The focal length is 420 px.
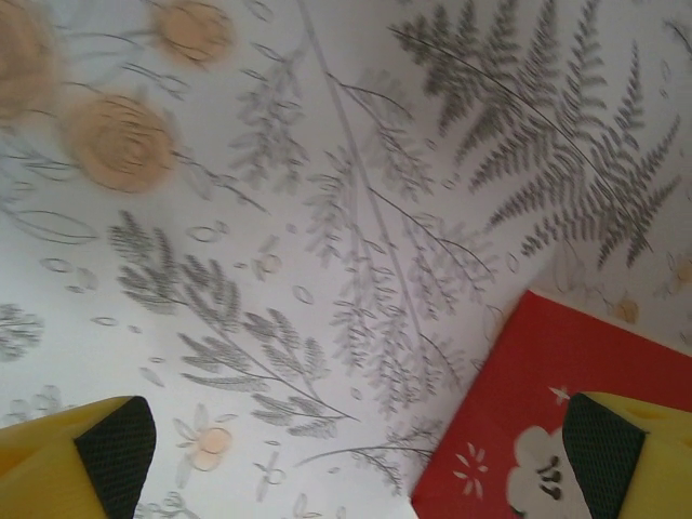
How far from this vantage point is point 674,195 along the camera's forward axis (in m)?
0.201

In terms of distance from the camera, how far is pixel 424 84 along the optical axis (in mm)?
149

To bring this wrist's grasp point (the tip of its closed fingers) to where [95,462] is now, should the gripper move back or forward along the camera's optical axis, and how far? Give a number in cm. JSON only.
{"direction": "back", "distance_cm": 1.8}

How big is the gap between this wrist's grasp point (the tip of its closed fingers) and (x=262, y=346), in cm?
6.5

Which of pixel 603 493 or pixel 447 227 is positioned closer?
pixel 603 493

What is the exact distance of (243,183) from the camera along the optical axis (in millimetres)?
136

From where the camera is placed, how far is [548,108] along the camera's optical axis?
0.168m

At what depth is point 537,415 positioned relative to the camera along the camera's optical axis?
15.2 cm

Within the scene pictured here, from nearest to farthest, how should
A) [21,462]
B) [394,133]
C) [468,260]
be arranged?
[21,462], [394,133], [468,260]

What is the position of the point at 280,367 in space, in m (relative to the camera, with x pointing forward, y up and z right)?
(0.153, -0.039, -0.025)

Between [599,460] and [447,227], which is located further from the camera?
[447,227]

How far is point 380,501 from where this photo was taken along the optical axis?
18.1 cm

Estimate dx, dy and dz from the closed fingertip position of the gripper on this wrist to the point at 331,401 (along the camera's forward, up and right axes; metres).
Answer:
(0.069, -0.020, -0.009)

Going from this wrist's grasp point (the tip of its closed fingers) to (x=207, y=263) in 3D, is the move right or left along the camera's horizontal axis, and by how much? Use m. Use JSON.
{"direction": "left", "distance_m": 0.048}

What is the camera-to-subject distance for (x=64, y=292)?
125 mm

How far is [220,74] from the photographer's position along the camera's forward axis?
0.417 feet

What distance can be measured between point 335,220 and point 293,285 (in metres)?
0.028

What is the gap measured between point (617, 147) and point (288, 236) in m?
0.150

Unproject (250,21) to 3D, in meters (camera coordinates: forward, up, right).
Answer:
(0.127, 0.073, -0.030)

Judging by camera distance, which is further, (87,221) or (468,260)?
(468,260)

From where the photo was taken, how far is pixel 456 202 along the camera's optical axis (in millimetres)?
163

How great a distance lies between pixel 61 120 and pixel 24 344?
6.7 cm

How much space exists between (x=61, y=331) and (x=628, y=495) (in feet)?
0.488

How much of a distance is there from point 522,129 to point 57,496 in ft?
0.579

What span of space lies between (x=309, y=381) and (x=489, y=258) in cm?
8.7

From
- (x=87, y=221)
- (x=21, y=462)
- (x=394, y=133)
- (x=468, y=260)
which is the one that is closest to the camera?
(x=21, y=462)

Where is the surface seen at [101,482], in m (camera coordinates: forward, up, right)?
(0.077, -0.041, -0.046)
